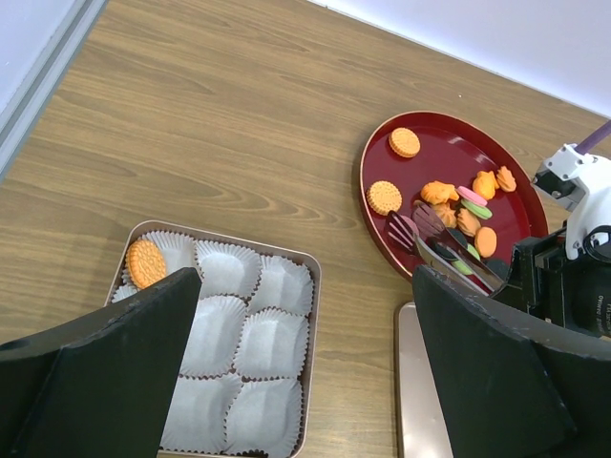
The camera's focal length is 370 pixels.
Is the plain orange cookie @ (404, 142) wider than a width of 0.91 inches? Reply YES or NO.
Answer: YES
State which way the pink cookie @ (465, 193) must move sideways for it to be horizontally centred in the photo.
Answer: Left
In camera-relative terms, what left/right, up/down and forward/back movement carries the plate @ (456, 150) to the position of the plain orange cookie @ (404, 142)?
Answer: Left 3.7 inches / up 0.0 inches / back 1.7 inches
